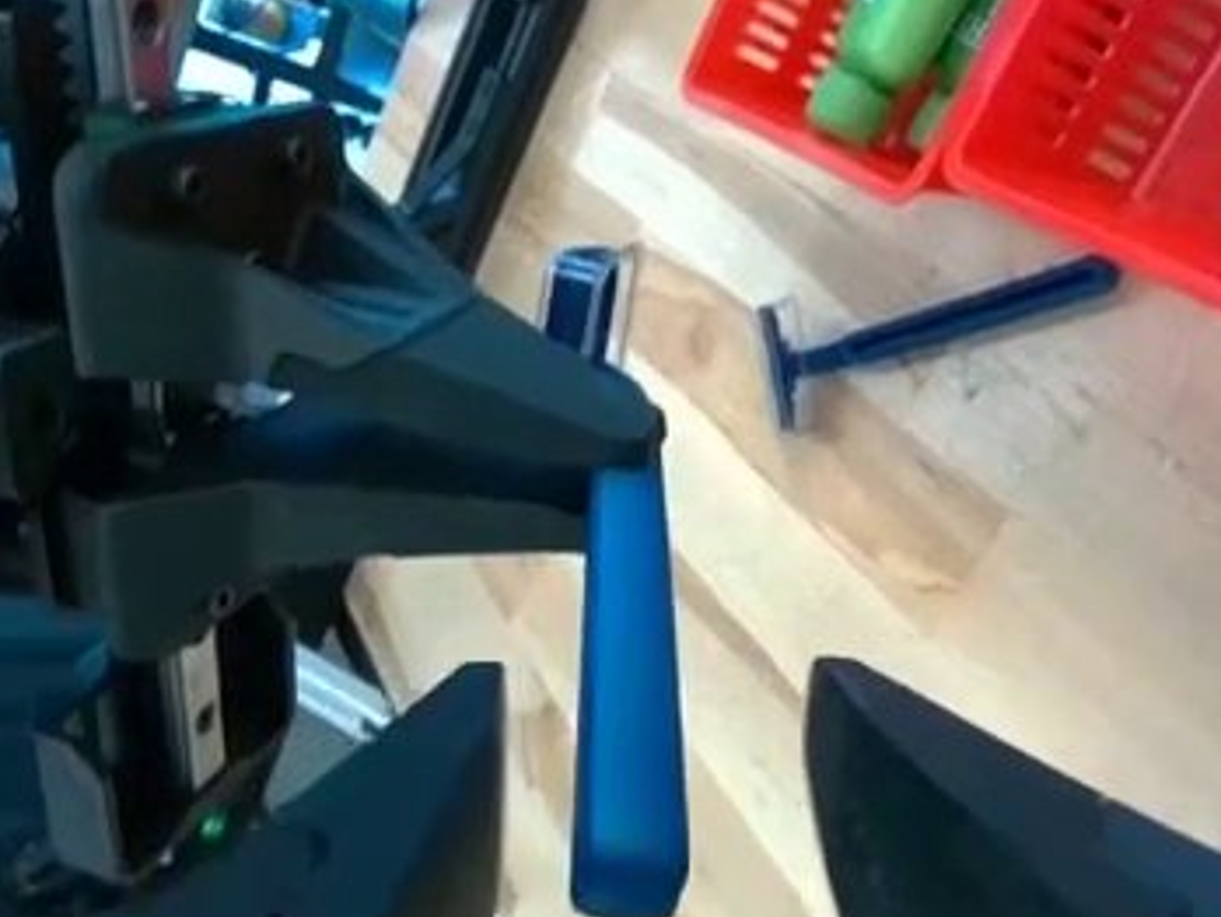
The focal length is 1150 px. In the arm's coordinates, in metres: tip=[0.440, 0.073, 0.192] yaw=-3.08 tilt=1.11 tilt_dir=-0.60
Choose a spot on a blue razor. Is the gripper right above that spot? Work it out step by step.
Blue razor: pixel (624, 694)
Spot straight below the gripper: (682, 725)
Error right in the image: about -0.002 m
Error up in the image: about 0.003 m
Image right, in the arm's axes = (cos(yaw), sin(yaw)) = (cos(-3.08), sin(-3.08)) = (-0.998, -0.062)
Image up, in the arm's axes = (-sin(yaw), cos(yaw)) = (0.062, -0.998)
Move = error right * image right + error up * image up = -0.002 * (-0.998, -0.062) + 0.003 * (0.062, -0.998) = (0.002, -0.003) m
New position = tip + move = (0.440, 0.073) + (0.002, -0.003) = (0.442, 0.070) m
Distance to move = sqrt(0.002^2 + (-0.003)^2) = 0.004 m
Lined up (within 0.02 m)? 0.004 < 0.02, so yes
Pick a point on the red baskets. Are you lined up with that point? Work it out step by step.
Red baskets: pixel (1208, 117)
Spot straight below the gripper: (682, 725)
Error right in the image: about -0.037 m (as if seen from straight overhead; perspective puts the point's pixel right of the landing spot)
Error up in the image: about 0.151 m
Image right, in the arm's axes = (cos(yaw), sin(yaw)) = (cos(-3.08), sin(-3.08)) = (-0.998, -0.062)
Image up, in the arm's axes = (-sin(yaw), cos(yaw)) = (0.062, -0.998)
Move = error right * image right + error up * image up = -0.037 * (-0.998, -0.062) + 0.151 * (0.062, -0.998) = (0.046, -0.148) m
New position = tip + move = (0.440, 0.073) + (0.046, -0.148) = (0.486, -0.075) m
Distance to move = sqrt(0.046^2 + (-0.148)^2) = 0.155 m
Lined up (within 0.02 m)? 0.155 >= 0.02, so no
